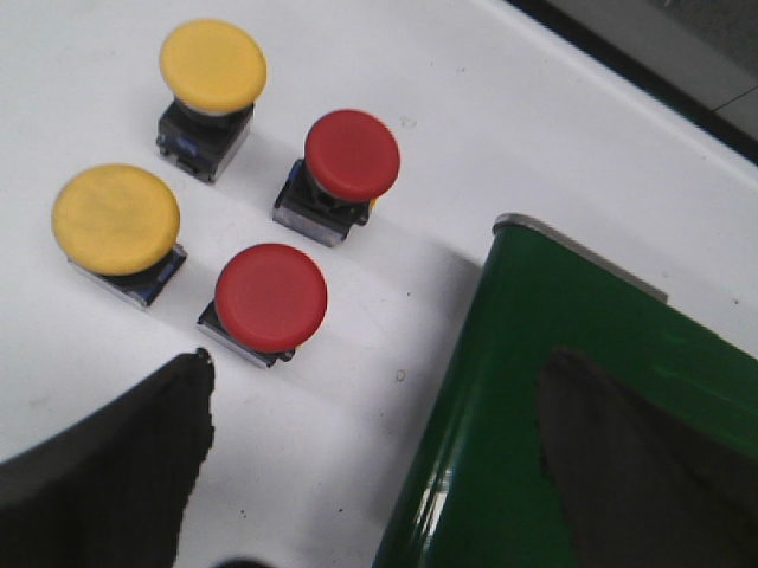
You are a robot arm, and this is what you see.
The red button at (269, 286) width? Round it. Use a full sentence.
To fit around the red button at (269, 286), the fingers should spread 4 centimetres.

Could you work out the distance between the red button at (269, 286) and the yellow button at (114, 213)? Round it. Use a full sentence.
In the real scene, the red button at (269, 286) and the yellow button at (114, 213) are separated by 5 centimetres, point to point.

